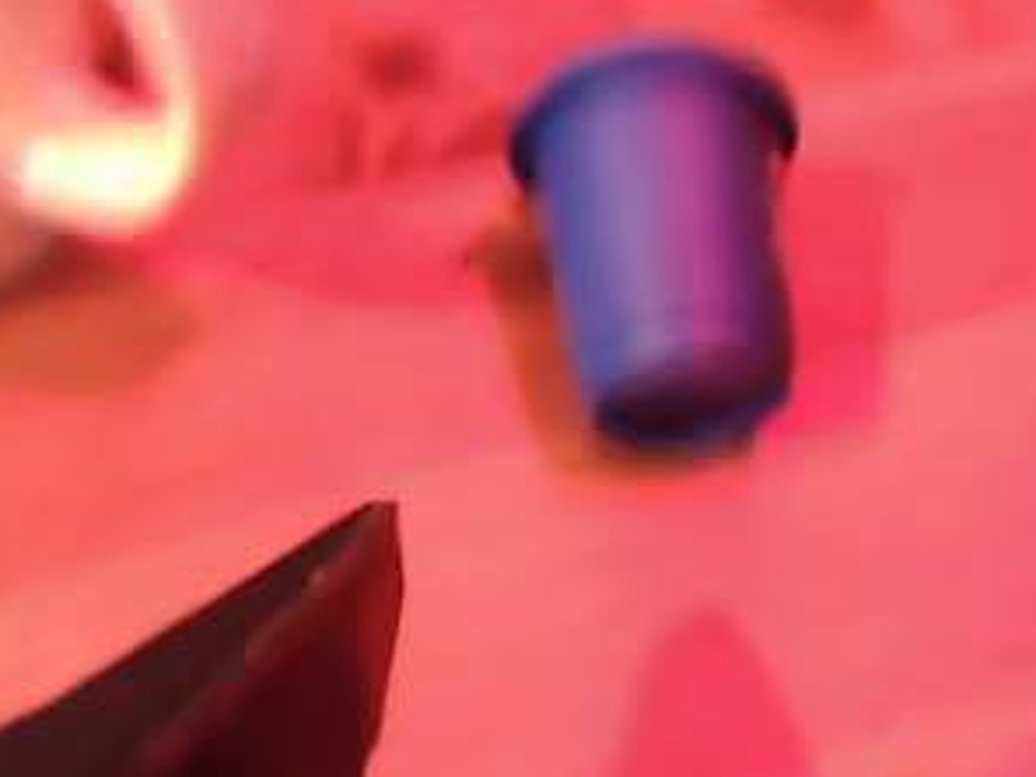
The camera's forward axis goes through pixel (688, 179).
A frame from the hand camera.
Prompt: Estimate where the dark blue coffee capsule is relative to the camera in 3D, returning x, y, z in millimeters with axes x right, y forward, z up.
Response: (-3, 175, -6)

